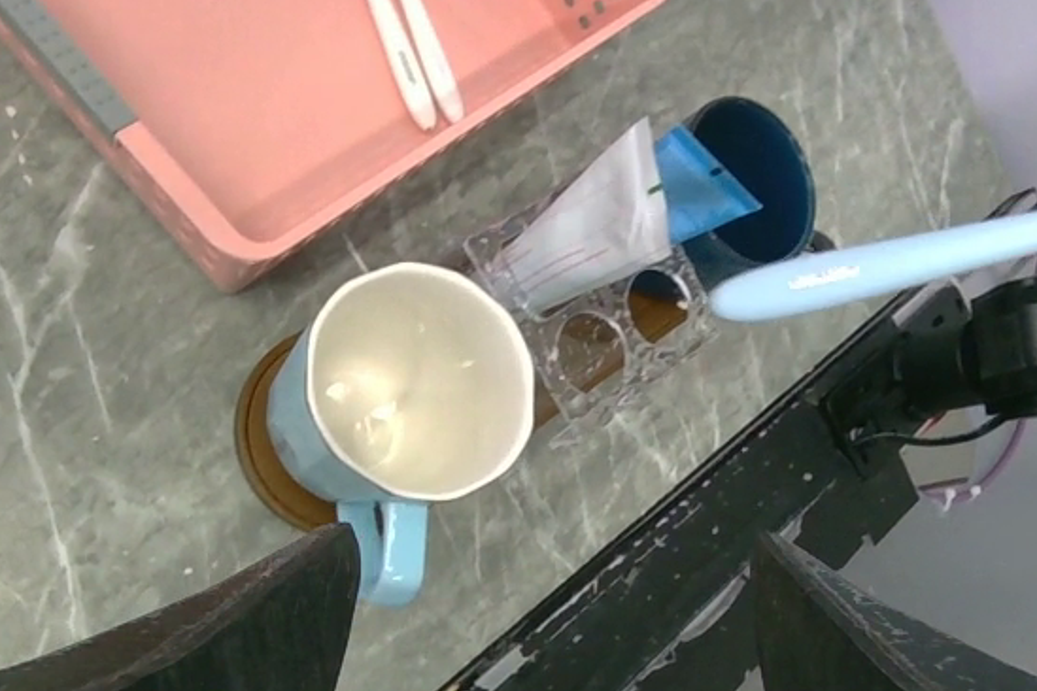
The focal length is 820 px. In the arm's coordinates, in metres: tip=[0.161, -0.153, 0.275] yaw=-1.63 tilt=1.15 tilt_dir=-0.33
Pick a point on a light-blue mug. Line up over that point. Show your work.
Light-blue mug: pixel (401, 389)
Spot straight below the gripper: (267, 580)
Error right in the picture ≈ 0.038 m
Error up in the picture ≈ 0.082 m
Picture right, in the arm's axes = (cos(yaw), sin(yaw)) = (cos(-1.63), sin(-1.63)) = (-0.059, -0.998)
Picture up, in the arm's axes = (-sin(yaw), cos(yaw)) = (0.998, -0.059)
Move = error right * picture right + error up * picture up = 0.038 * (-0.059, -0.998) + 0.082 * (0.998, -0.059) = (0.080, -0.043) m
New position = tip + move = (0.161, -0.153) + (0.080, -0.043) = (0.241, -0.196) m
Length of the move = sqrt(0.080^2 + (-0.043)^2) = 0.091 m
Lined up to begin with (within 0.02 m)? 0.091 >= 0.02, so no
